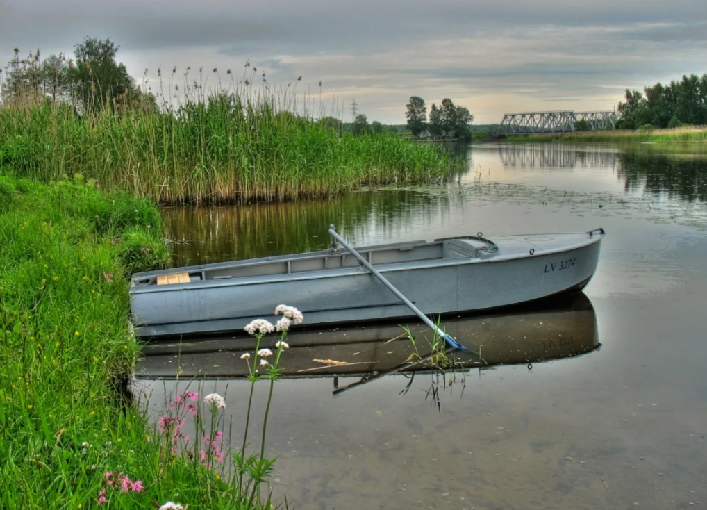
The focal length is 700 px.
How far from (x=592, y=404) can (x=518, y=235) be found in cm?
314

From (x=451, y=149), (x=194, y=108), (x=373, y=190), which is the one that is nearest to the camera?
(x=194, y=108)

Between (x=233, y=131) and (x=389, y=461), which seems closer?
(x=389, y=461)

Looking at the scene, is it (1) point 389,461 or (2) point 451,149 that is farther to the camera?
(2) point 451,149

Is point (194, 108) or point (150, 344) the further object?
point (194, 108)

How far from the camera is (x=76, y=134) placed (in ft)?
41.0

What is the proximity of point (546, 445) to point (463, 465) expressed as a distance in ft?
1.90

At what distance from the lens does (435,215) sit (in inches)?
536

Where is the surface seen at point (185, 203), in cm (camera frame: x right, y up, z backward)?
(-342, 106, -1432)

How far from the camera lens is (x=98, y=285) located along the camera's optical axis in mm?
5922

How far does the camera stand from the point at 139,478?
275 centimetres

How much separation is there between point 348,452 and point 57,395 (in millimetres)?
1616

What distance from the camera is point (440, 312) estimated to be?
6.71 meters

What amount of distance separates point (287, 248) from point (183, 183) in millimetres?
4450

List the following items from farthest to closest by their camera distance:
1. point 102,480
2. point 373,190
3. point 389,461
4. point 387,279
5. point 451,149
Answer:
1. point 451,149
2. point 373,190
3. point 387,279
4. point 389,461
5. point 102,480

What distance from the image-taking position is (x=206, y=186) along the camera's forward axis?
1417 centimetres

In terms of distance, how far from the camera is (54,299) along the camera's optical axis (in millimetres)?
5383

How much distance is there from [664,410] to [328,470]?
230cm

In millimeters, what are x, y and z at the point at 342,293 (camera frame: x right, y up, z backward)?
(-106, -358, -6520)

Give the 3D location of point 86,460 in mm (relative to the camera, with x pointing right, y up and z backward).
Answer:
(-1068, -821, -2809)

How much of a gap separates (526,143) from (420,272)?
61.5m

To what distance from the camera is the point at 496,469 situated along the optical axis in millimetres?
3807

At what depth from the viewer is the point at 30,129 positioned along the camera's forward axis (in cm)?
1210
